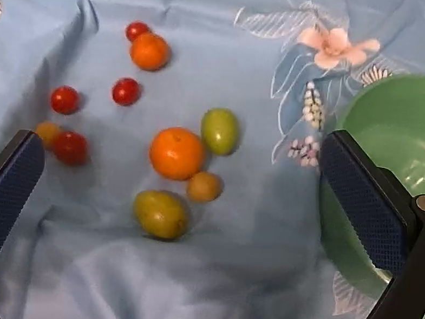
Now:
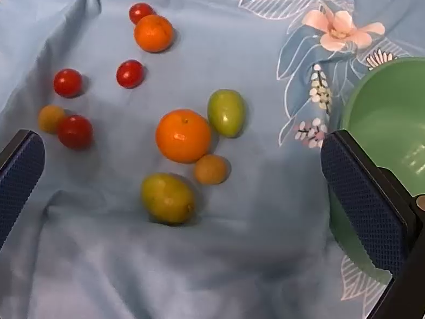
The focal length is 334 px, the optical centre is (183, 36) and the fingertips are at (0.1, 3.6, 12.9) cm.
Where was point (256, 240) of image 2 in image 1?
[248, 255]
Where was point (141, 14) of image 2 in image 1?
[137, 33]
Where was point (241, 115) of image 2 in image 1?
[234, 133]
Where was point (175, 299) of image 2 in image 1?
[166, 313]
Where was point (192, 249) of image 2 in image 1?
[183, 264]
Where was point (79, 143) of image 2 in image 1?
[74, 159]
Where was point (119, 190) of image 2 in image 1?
[112, 206]
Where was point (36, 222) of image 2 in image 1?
[30, 235]
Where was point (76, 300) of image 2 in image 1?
[68, 312]
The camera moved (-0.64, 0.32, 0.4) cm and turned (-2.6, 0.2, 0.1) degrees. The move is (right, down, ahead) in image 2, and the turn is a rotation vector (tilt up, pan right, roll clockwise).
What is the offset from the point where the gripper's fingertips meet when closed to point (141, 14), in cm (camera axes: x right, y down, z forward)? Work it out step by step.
Match in image 1: (137, 33)
Lens distortion: small
With the camera's turn undone = (137, 33) rotated by (2.6, -0.2, -0.1) degrees = (136, 18)
Parallax in x = 136 - 141 = -5 px, too small to triangulate
Estimated depth ≈ 38.3 cm
Right of the camera = (x - centre x) * depth / focal length = (141 - 183) * 38.3 / 334 = -4.8 cm
Down from the camera = (y - centre y) * depth / focal length = (14 - 36) * 38.3 / 334 = -2.5 cm
Offset = (right, down, depth) - fingertips = (-4.8, -2.5, 38.3) - (0.1, 3.6, 12.9) = (-4.9, -6.1, 25.4) cm
Between the fingers? no
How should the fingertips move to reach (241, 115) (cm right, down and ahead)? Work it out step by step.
Match in image 1: (234, 133)
Lens distortion: small
With the camera's turn undone = (234, 133) rotated by (2.6, -0.2, -0.1) degrees = (232, 117)
Parallax in x = 232 - 241 = -9 px, too small to triangulate
Estimated depth ≈ 27.9 cm
Right of the camera ≈ 5.0 cm
Down from the camera ≈ 6.8 cm
Offset = (right, down, depth) - fingertips = (5.0, 6.8, 27.9) - (0.1, 3.6, 12.9) = (4.9, 3.2, 15.0) cm
Between the fingers? no
